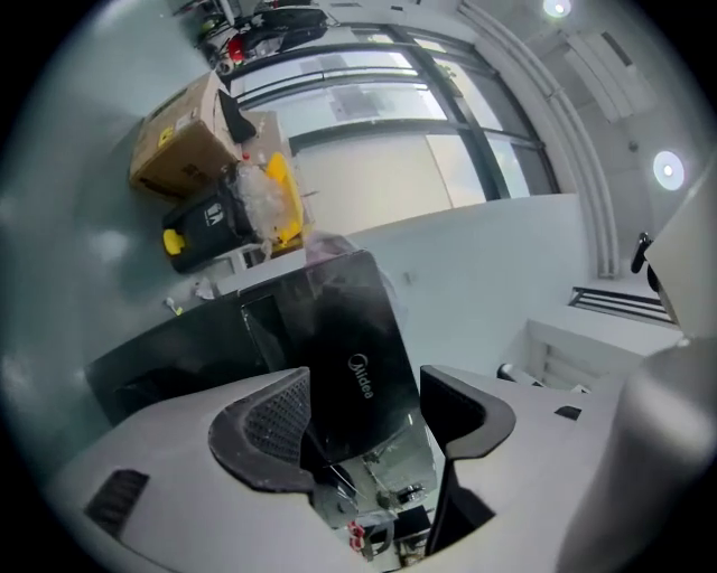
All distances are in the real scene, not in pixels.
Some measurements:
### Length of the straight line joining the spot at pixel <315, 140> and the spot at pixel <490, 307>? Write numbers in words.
One hundred ninety-six centimetres.

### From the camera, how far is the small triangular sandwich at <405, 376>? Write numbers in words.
Not found.

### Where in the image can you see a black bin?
<207, 225>

